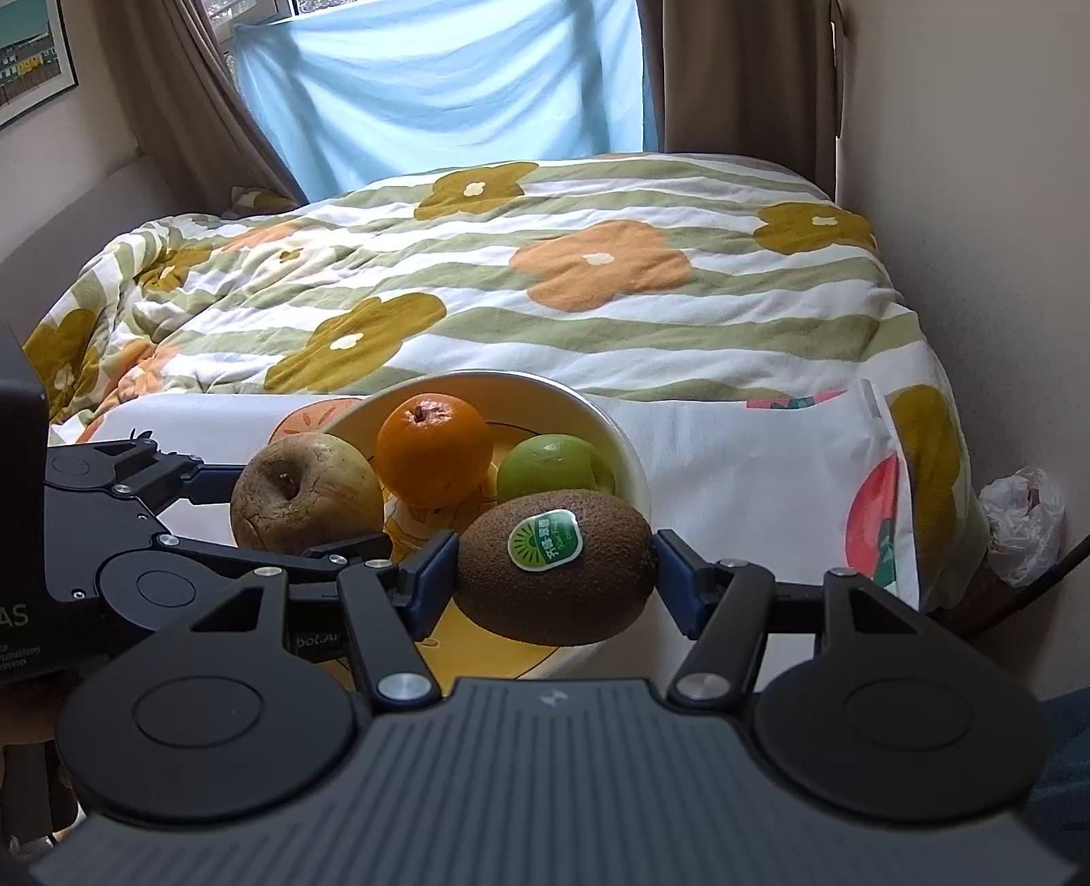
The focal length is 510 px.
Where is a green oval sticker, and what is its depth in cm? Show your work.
Pixel: (545, 541)
Edge pixels: (508, 554), (580, 528)
Span in pixels = sqrt((580 - 508)^2 + (554 - 528)^2) = 77 px
Real span ≈ 1.9 cm
Depth = focal length * real span / span in pixels = 510 * 1.9 / 77 = 12.6 cm
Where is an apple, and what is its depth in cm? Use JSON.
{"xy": [304, 503], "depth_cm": 16.8}
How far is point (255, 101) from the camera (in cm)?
124.8
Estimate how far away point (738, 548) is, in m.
0.23
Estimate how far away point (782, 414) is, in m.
0.28
